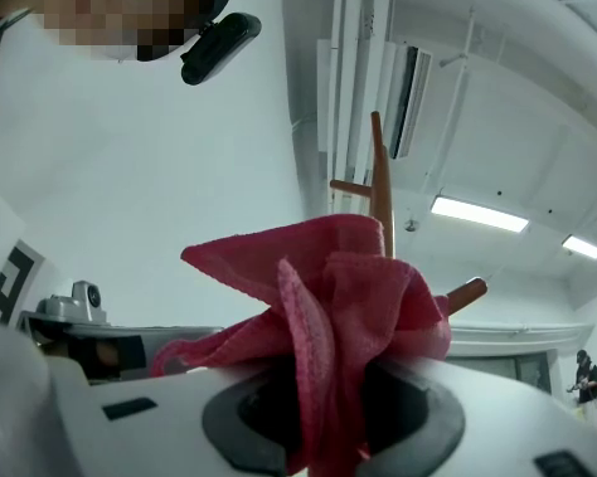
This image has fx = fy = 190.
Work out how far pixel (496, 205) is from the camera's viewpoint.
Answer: Pixel (496, 205) sits about 172.2 centimetres away.
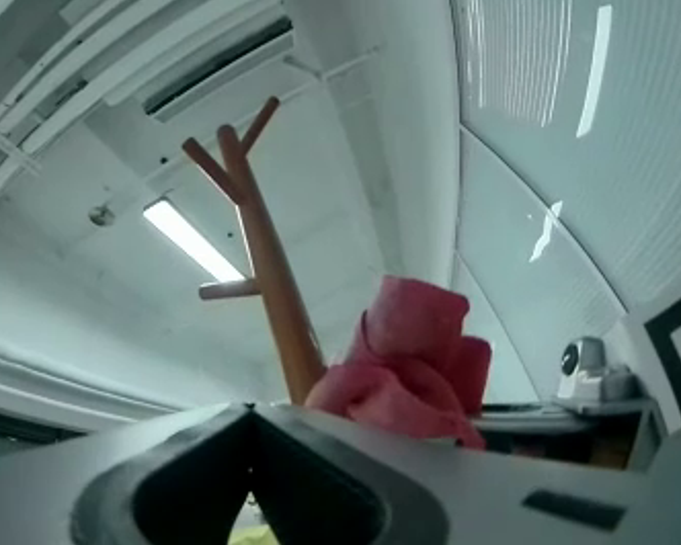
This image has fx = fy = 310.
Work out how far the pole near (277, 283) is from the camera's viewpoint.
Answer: The pole near (277, 283) sits about 25.4 centimetres away.
